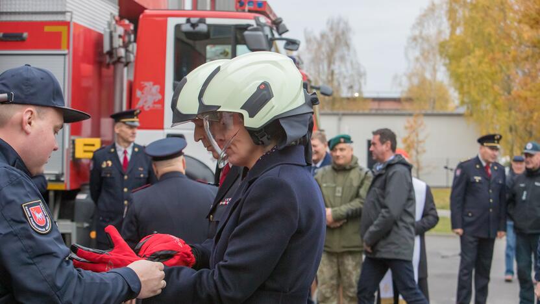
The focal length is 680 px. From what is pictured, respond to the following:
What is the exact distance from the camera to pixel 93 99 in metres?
7.11

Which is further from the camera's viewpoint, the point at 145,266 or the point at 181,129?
the point at 181,129

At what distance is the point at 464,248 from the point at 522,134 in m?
15.8

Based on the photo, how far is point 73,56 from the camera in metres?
6.60

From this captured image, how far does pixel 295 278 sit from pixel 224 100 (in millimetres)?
663

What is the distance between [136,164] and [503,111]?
64.4 ft

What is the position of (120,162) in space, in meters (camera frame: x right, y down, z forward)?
(-1.49, 0.10, 6.80)

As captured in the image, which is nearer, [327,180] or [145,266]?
[145,266]

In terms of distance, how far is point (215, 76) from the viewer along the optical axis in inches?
95.0

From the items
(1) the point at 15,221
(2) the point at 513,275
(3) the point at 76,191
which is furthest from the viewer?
(2) the point at 513,275

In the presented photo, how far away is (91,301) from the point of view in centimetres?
228

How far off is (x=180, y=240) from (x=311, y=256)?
65 cm

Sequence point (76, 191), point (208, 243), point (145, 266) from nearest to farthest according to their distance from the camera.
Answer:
point (145, 266), point (208, 243), point (76, 191)

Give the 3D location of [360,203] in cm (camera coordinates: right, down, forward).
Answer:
(93, 53, 706)

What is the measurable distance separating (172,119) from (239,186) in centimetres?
35

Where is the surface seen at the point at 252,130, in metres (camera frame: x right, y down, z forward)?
(-0.06, -0.08, 2.43)

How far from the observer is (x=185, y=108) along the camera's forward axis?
249 centimetres

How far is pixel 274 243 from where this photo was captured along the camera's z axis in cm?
229

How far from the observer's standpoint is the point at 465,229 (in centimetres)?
805

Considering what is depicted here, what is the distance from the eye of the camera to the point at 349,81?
3953 centimetres

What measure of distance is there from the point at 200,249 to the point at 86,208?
13.8ft

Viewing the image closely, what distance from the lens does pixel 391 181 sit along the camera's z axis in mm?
6473

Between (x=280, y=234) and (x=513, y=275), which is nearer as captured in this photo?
(x=280, y=234)
